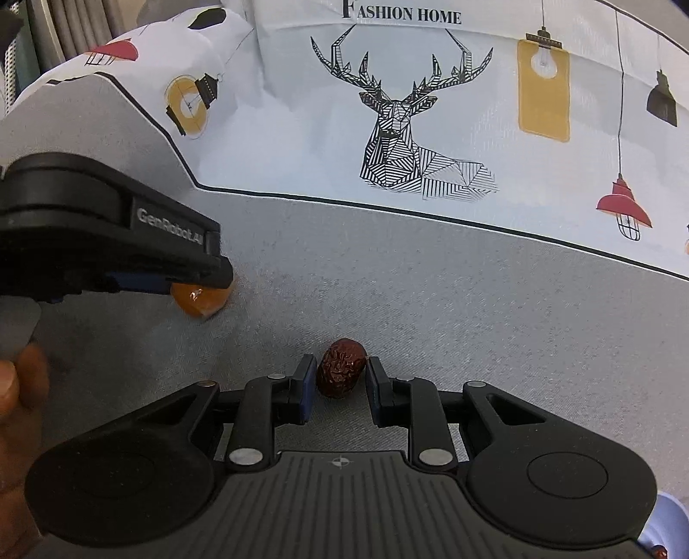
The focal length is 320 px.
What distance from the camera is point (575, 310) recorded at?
0.596 feet

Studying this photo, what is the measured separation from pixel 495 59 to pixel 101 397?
0.448 meters

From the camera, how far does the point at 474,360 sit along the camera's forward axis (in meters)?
0.171

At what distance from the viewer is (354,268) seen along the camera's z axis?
216mm

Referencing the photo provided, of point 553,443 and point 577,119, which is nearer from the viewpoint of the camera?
point 553,443

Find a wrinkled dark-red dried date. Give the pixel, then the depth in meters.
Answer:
(340, 368), 0.138 meters

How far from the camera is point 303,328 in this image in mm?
191

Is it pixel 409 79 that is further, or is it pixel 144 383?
pixel 409 79

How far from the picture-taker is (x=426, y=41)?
0.254 m

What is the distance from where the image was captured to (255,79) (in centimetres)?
31.1

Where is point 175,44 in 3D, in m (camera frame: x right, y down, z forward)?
(-0.168, -0.247, 0.226)

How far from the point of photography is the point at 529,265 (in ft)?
0.680

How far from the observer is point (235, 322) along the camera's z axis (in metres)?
0.196

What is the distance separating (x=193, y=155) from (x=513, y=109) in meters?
0.313

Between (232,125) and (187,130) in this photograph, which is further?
(232,125)

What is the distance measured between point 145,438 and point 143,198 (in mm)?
63

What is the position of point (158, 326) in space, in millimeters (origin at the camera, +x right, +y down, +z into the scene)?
(-125, 27, 196)
